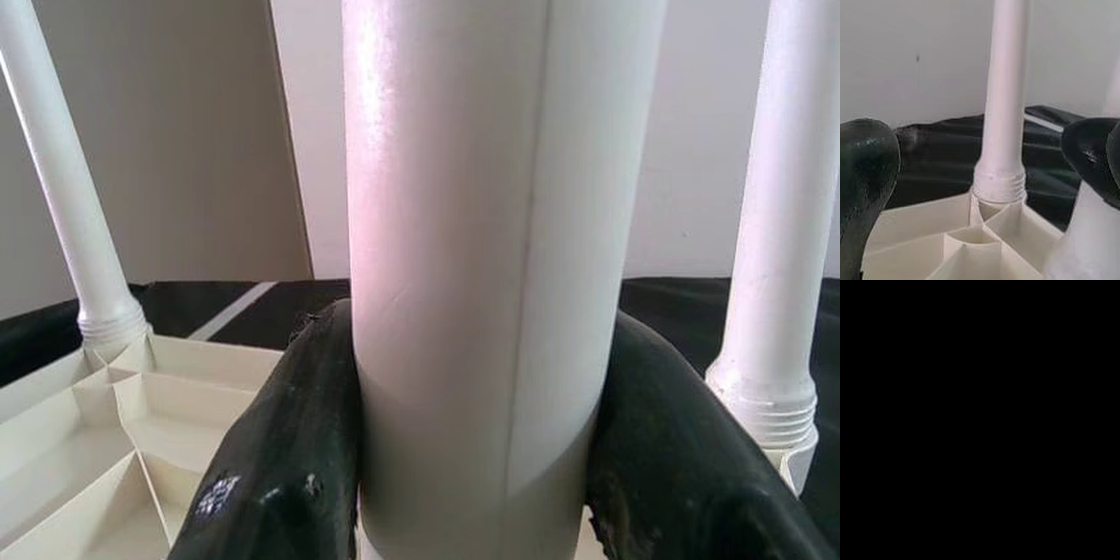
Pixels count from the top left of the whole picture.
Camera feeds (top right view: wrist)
farther target (the surface at column 849, row 194, the surface at column 956, row 257) = The surface at column 956, row 257
straight-line distance the surface at column 1014, row 275 to the surface at column 1006, row 39 = 20.1 centimetres
distance camera to the surface at column 1006, row 39 = 39.4 centimetres
farther from viewpoint the surface at column 1020, row 185 vs the surface at column 1014, row 275 = The surface at column 1020, row 185
the surface at column 1009, row 60 z distance from camera = 39.8 centimetres
measured depth of the surface at column 856, row 171 = 7.8 centimetres
